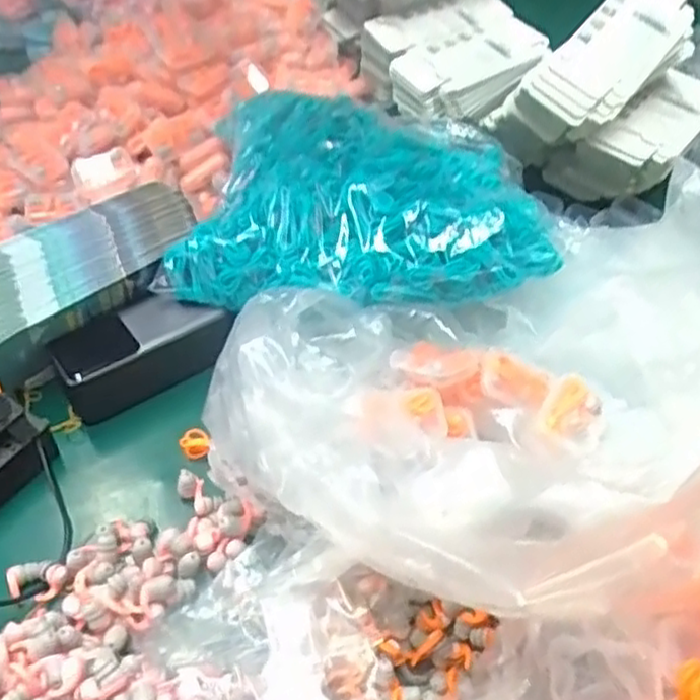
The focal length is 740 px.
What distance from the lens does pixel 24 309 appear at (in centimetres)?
52.0

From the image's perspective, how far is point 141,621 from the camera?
436 millimetres

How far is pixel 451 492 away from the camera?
36.9cm

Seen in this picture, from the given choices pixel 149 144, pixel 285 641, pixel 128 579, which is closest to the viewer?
pixel 285 641

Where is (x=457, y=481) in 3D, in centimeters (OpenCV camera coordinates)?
(5.3, 6.6, 37.0)

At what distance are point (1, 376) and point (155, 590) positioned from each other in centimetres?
20.3

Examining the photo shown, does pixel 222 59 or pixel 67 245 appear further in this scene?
pixel 222 59

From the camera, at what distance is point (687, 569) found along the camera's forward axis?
1.083 ft

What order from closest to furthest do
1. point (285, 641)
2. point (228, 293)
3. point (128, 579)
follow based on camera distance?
point (285, 641)
point (128, 579)
point (228, 293)

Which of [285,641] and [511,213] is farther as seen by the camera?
[511,213]

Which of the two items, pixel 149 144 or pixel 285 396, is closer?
pixel 285 396

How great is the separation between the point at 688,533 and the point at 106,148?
0.57m

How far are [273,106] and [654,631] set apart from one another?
1.533ft

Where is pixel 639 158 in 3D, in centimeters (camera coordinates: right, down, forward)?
(26.1, -17.2, 66.7)

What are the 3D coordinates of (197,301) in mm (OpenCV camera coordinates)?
(-113, -36, 549)

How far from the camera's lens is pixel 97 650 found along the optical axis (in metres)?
0.41

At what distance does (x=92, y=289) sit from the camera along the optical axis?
1.777 ft

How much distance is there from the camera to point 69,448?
1.745 ft

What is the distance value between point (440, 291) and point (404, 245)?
42 mm

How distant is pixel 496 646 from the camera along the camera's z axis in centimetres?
38.9

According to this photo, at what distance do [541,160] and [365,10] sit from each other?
25.7 cm

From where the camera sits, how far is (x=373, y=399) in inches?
16.63

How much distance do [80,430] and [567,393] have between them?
1.126 ft
